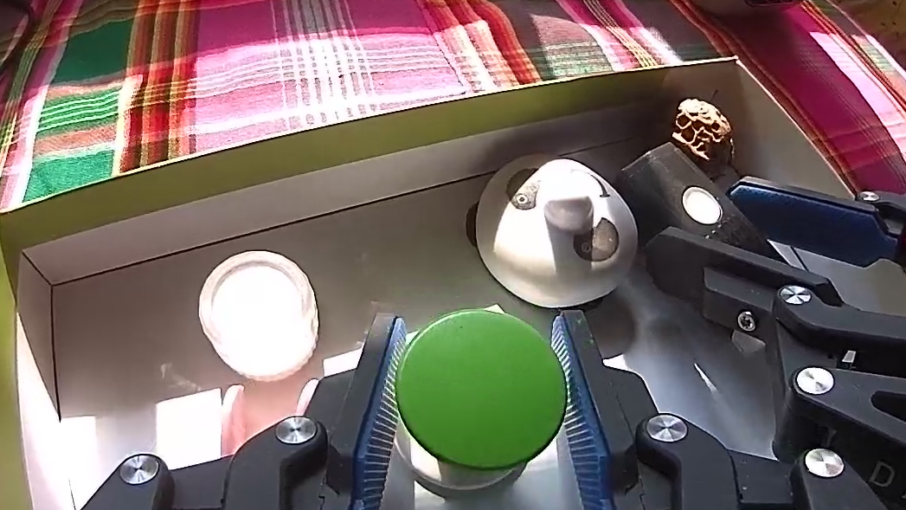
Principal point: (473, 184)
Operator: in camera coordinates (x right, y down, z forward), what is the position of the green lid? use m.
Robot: (0.000, 0.036, 0.095)
